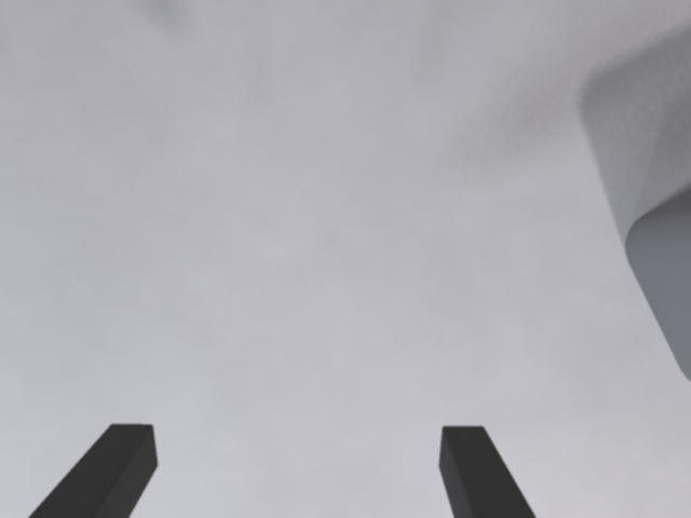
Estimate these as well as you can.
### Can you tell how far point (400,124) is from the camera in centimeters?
22.1 centimeters

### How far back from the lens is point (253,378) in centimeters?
21.5 centimeters

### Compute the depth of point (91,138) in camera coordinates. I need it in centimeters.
20.8 centimeters

